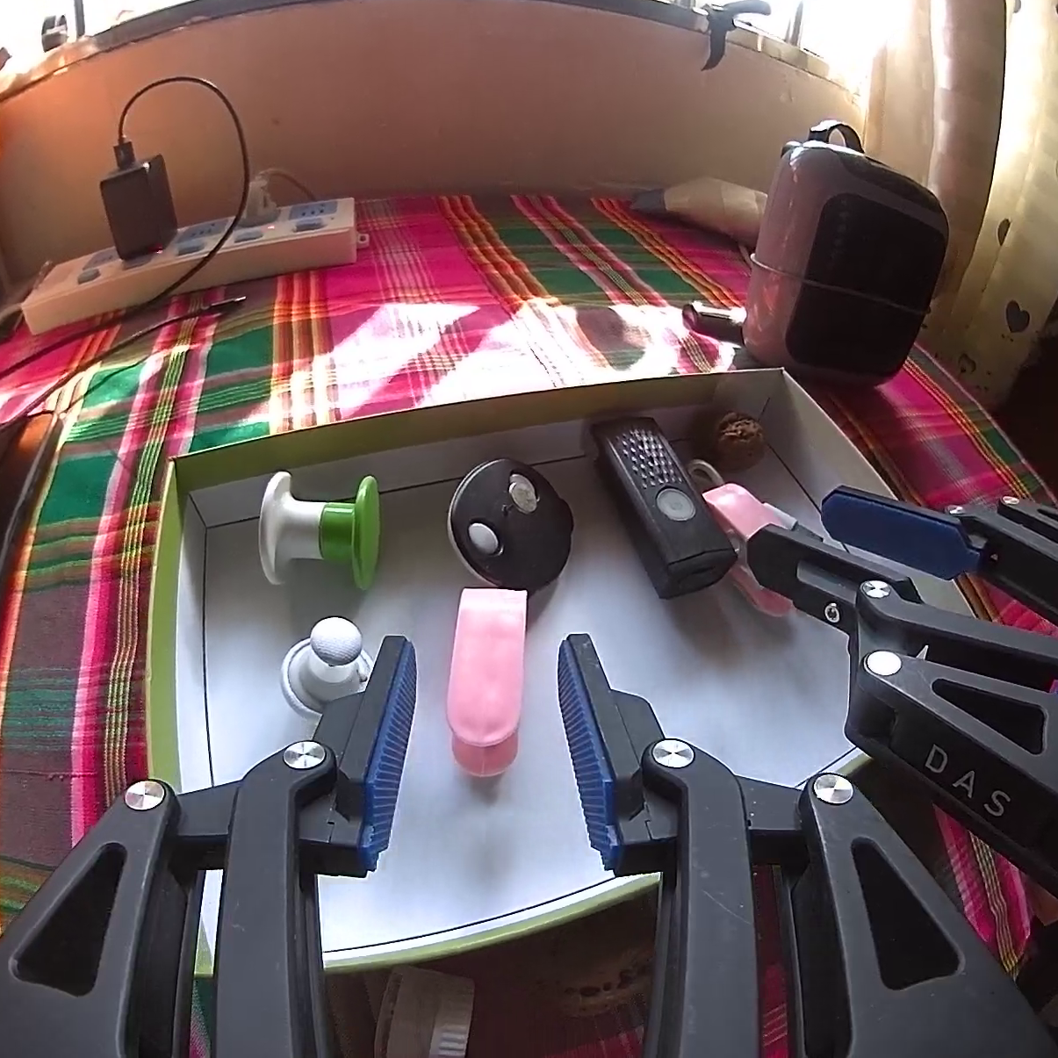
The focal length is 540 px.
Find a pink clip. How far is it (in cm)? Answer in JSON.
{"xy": [486, 681], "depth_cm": 12.4}
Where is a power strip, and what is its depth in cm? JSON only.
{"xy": [189, 250], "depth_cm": 28.4}
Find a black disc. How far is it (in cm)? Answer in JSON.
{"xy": [508, 523], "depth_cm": 16.2}
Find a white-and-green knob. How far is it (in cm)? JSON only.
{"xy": [320, 532], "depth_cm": 15.0}
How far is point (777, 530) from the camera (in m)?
0.136
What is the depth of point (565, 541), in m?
0.173
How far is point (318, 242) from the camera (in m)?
0.301
